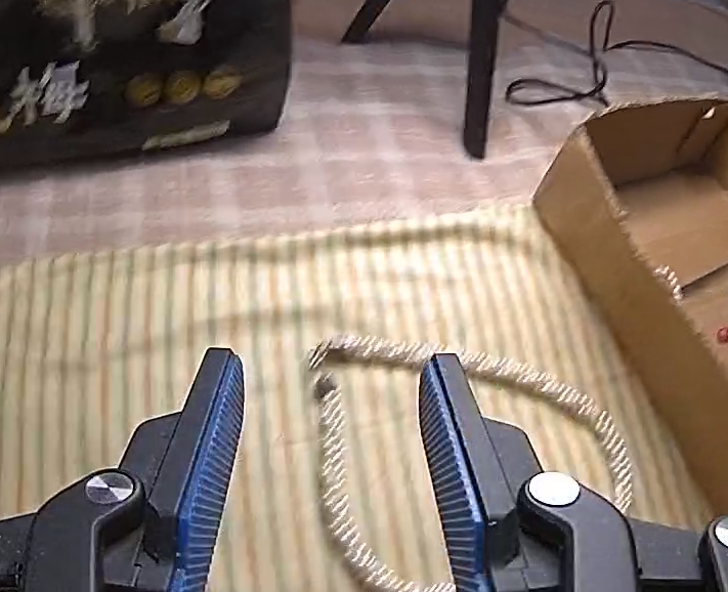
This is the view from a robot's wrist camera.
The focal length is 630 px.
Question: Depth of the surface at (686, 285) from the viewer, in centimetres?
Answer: 32.6 cm

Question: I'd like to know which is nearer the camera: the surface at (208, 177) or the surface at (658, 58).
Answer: the surface at (208, 177)

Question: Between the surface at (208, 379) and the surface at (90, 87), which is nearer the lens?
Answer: the surface at (208, 379)

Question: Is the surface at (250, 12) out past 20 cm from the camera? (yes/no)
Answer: yes

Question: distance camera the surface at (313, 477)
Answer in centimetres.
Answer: 24.6 cm

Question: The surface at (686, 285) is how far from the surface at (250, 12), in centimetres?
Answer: 27.6 cm

